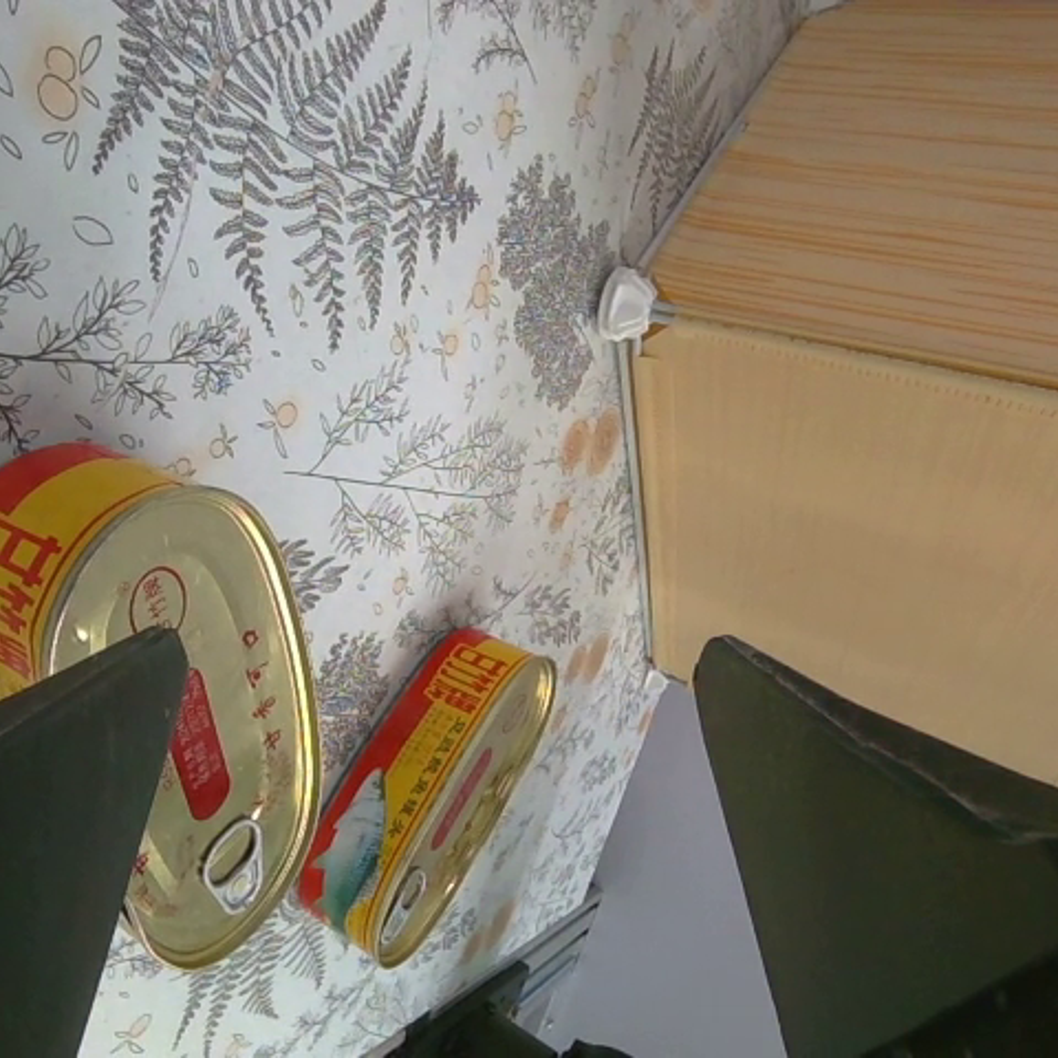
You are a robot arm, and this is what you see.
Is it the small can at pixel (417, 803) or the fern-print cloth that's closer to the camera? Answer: the fern-print cloth
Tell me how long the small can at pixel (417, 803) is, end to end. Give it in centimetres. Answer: 13.5 cm
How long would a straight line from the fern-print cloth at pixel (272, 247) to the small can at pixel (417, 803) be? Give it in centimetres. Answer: 21.4 cm
